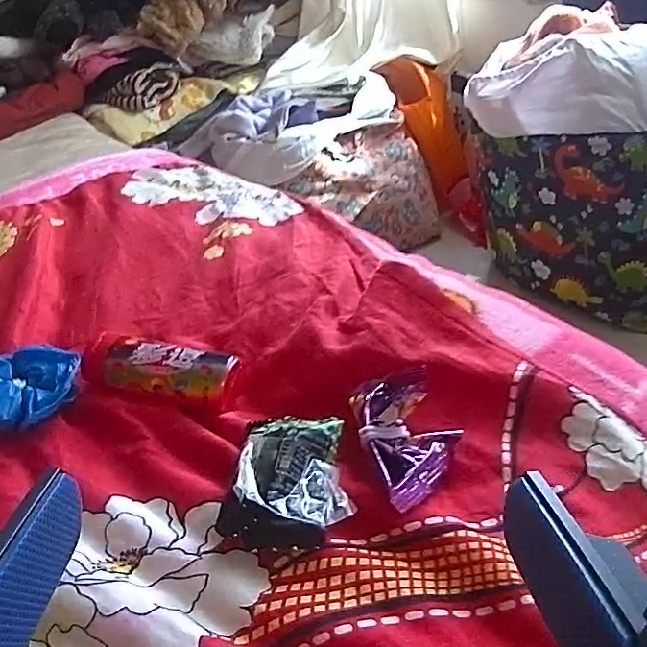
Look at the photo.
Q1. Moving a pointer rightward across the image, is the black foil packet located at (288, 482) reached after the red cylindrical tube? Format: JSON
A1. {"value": "yes"}

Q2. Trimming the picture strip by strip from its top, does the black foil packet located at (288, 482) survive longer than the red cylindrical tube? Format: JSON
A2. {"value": "yes"}

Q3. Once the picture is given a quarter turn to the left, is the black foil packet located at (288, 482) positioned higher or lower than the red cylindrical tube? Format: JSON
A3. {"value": "higher"}

